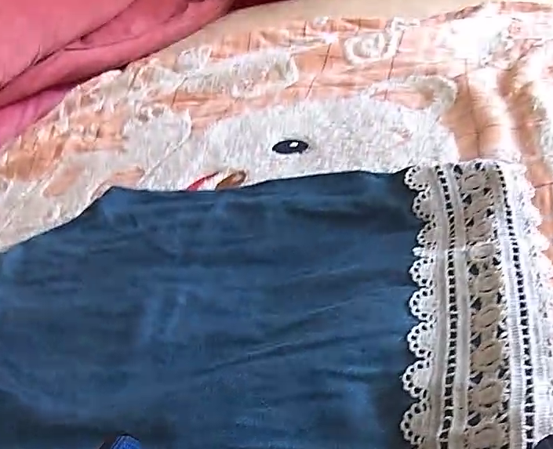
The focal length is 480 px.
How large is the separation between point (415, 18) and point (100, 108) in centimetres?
47.5

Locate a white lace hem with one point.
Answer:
(479, 355)

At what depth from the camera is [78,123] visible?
1.999 ft

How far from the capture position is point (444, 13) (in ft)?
2.177

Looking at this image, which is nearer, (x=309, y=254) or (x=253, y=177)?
(x=309, y=254)

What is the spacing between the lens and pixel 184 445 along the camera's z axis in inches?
7.46

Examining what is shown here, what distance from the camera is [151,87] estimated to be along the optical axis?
63.0cm

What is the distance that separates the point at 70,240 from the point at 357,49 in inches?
15.34

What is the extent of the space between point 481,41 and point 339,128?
0.906 feet

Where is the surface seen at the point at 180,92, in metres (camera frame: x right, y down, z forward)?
(-0.113, -0.155, 0.543)

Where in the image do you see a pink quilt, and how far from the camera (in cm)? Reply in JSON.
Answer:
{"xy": [12, 49], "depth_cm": 65.1}

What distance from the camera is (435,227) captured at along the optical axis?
24.9cm

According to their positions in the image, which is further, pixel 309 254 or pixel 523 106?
pixel 523 106

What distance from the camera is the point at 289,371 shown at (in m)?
0.202

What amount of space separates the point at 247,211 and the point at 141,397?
12.7cm

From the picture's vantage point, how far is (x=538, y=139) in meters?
0.295

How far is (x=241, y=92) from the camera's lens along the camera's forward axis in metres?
0.523

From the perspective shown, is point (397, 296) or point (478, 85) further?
point (478, 85)

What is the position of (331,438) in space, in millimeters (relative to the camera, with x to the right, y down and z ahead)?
(21, 84, 175)
